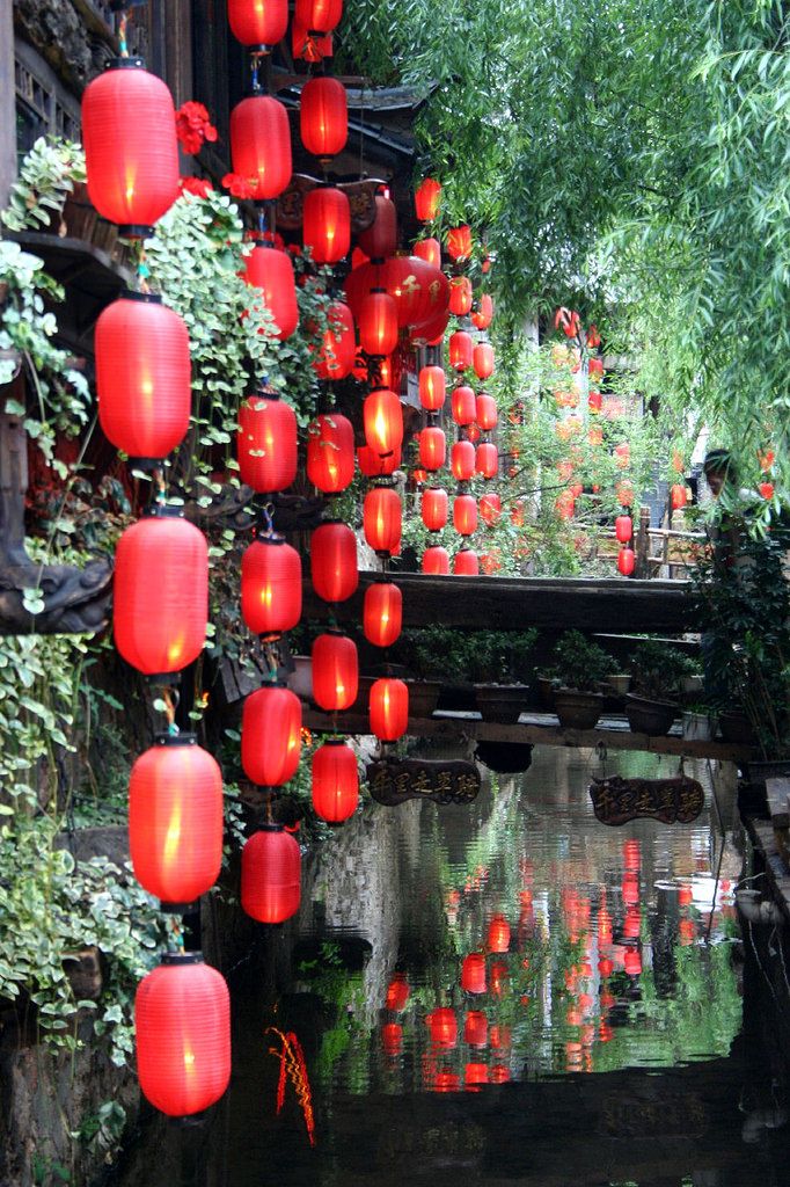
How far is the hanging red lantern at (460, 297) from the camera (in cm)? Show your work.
Endpoints: (460, 276), (460, 317)
Physical size: about 38.3 cm
Size in the image = 317 - 276 = 41 px
Focal length: about 1530 px
Depth = focal length * physical size / size in the image = 1530 * 38.3 / 41 = 1429.2 cm
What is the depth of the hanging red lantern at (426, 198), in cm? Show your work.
Endpoints: (429, 177), (424, 224)
Physical size: about 36.8 cm
Size in the image = sqrt((429 - 424)^2 + (224 - 177)^2) = 47 px
Depth = focal length * physical size / size in the image = 1530 * 36.8 / 47 = 1198.0 cm
